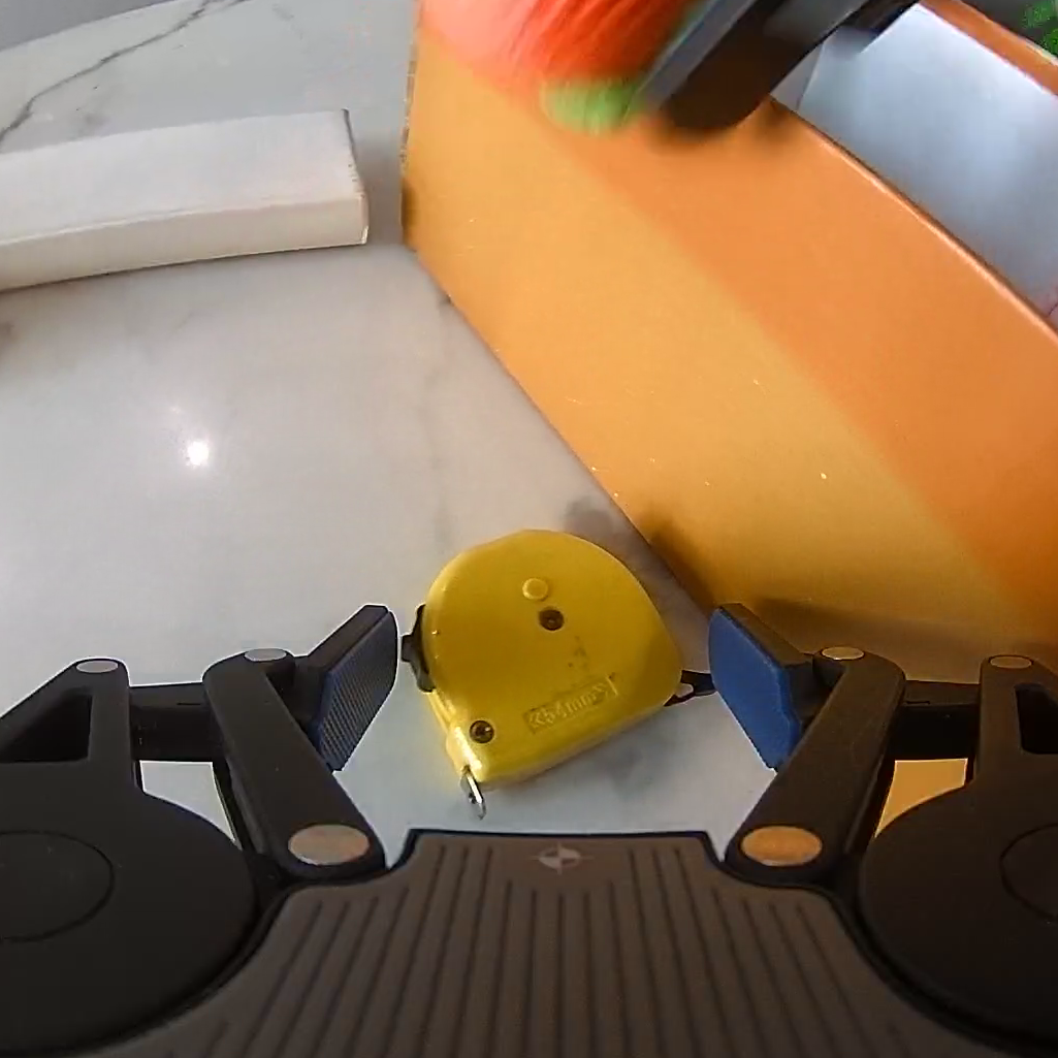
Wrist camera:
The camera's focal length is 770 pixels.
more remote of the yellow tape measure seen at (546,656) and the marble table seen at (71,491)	The marble table
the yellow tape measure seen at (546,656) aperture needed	5 centimeters
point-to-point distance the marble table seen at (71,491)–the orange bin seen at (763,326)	17 centimeters
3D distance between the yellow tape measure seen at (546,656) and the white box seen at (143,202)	18 centimeters
